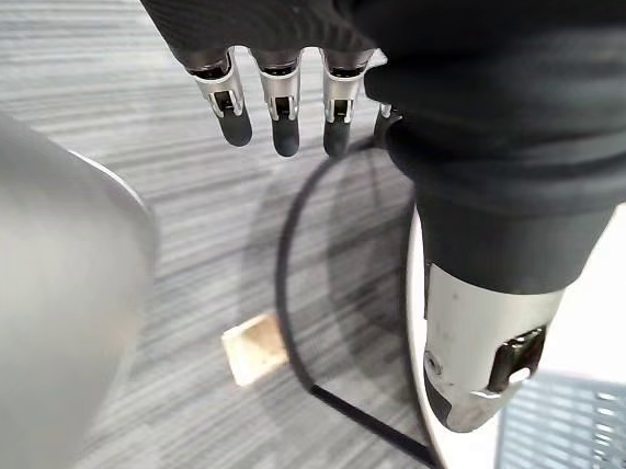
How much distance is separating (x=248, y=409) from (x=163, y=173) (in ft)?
1.46

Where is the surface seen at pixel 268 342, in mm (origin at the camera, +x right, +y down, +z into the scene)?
(-85, 205, 633)

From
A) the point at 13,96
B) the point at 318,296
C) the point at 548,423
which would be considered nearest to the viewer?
the point at 548,423

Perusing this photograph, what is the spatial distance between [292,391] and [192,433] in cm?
18.7

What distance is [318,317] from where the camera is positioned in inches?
27.24

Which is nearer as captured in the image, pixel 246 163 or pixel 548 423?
pixel 548 423

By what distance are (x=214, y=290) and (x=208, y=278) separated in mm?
24

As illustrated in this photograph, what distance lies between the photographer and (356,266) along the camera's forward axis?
2.454ft

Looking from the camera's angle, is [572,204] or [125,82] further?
[125,82]

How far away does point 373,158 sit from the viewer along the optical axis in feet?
2.54

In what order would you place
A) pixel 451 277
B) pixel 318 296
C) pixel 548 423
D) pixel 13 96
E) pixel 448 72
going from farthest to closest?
pixel 318 296 > pixel 13 96 > pixel 548 423 > pixel 451 277 > pixel 448 72

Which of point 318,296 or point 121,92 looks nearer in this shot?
point 121,92

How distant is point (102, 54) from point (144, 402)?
547mm

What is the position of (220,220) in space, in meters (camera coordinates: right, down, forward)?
(-0.167, -0.025, 0.604)

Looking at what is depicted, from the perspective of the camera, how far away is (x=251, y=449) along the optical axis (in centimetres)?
61.3

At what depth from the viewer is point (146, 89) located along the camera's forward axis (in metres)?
0.55

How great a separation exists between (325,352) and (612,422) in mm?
458

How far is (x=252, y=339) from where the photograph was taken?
619 millimetres

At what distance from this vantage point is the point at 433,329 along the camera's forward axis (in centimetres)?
8.4

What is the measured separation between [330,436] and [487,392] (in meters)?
0.73

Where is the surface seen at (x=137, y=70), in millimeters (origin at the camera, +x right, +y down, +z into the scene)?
(-281, -263, 540)

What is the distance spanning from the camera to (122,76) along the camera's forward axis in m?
0.53

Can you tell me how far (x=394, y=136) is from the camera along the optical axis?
0.07 m
